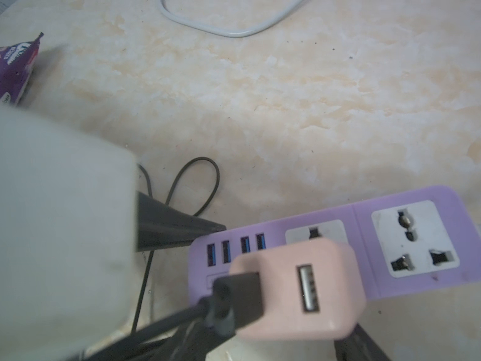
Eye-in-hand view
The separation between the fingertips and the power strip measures 7.6 centimetres.
